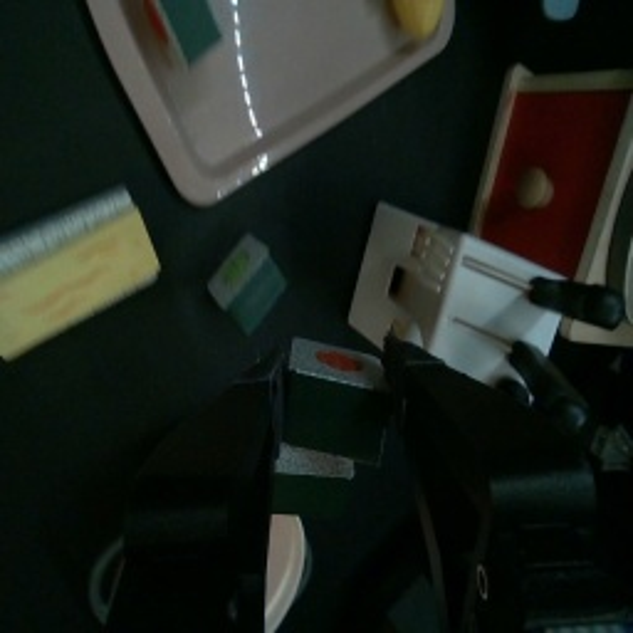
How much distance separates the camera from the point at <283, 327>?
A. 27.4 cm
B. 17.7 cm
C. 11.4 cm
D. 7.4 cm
A
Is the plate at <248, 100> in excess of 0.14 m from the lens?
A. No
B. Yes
B
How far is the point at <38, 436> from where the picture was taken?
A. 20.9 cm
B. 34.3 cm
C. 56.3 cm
A
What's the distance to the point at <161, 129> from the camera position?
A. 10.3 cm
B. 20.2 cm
B
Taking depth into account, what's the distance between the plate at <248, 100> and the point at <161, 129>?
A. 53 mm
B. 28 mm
A
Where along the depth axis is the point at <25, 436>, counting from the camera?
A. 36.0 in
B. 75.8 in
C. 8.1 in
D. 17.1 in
C
